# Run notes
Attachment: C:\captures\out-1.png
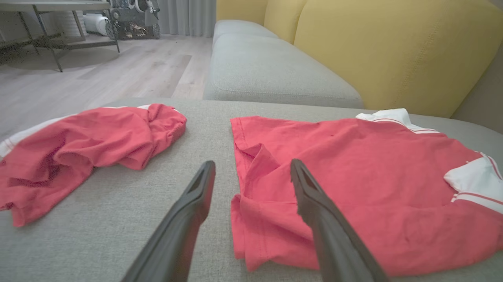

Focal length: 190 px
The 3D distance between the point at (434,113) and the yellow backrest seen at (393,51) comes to 269 mm.
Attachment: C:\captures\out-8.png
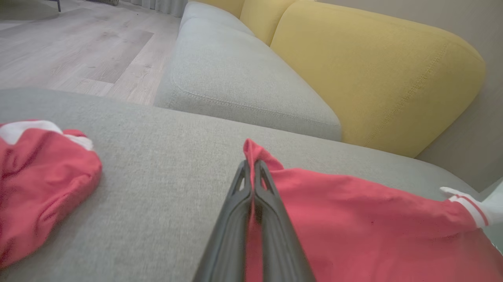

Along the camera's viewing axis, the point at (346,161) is 332 mm out.
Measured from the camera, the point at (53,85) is 781 mm away.
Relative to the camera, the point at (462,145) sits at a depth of 599 mm.
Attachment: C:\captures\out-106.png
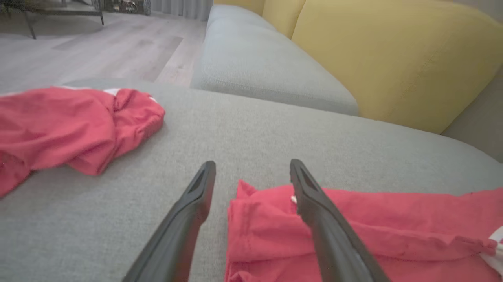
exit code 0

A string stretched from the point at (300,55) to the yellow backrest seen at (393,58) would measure 386 mm.
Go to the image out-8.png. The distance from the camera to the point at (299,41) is 1024 mm.
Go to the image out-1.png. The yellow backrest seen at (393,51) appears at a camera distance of 608 mm.
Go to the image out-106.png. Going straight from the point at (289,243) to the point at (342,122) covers 309 mm.
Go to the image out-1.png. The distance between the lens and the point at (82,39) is 2272 mm.
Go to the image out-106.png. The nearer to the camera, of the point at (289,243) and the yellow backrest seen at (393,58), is the point at (289,243).
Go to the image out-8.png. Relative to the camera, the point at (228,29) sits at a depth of 1059 mm.
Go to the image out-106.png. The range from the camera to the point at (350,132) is 348 mm.
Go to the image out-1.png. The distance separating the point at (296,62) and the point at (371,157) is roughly 655 mm.
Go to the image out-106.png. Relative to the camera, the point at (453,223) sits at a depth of 213 mm.
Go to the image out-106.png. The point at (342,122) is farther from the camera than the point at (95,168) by 217 mm.
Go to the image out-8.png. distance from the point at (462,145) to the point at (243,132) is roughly 764 mm
